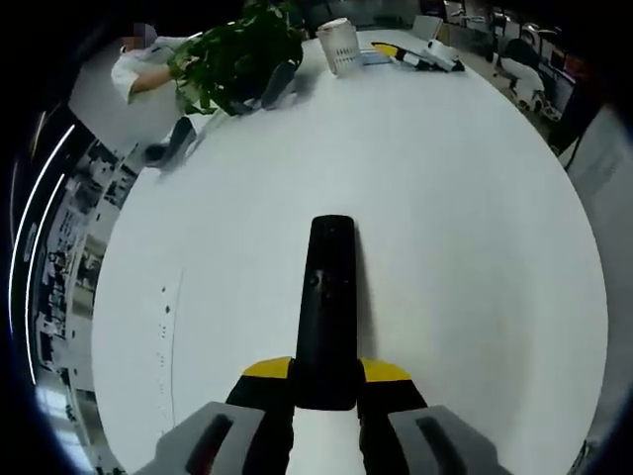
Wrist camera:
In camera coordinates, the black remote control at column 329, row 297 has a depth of 12.8 centimetres.
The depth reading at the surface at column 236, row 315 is 18.6 centimetres.
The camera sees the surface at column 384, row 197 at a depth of 19.4 centimetres.
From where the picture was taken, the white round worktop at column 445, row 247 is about 16.0 centimetres away.
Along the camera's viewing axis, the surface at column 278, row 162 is 25.4 centimetres out.
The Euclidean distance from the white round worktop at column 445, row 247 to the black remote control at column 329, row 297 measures 11.0 centimetres.
